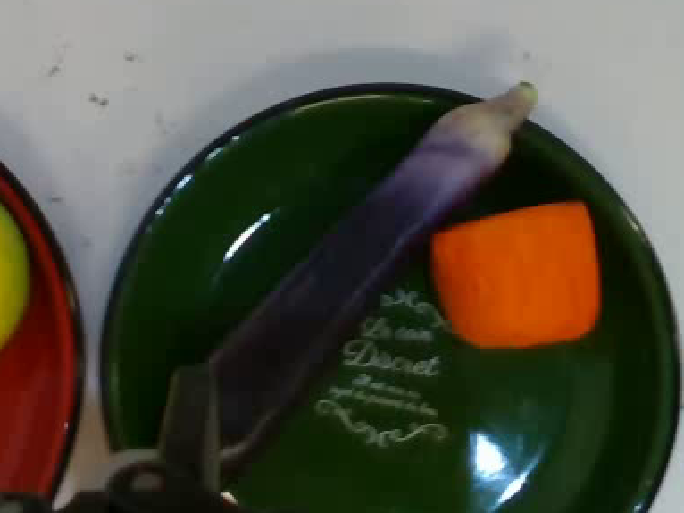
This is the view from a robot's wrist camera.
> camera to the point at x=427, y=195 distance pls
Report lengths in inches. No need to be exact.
16 inches from the camera.
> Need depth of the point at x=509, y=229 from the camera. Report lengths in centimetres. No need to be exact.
About 41 centimetres from the camera.
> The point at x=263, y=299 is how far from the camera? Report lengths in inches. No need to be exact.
Its depth is about 18 inches.
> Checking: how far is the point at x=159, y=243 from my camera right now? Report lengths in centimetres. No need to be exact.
Estimated at 43 centimetres.
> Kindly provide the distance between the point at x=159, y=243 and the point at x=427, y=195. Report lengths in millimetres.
Roughly 108 millimetres.
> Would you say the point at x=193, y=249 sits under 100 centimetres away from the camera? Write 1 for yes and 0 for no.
1
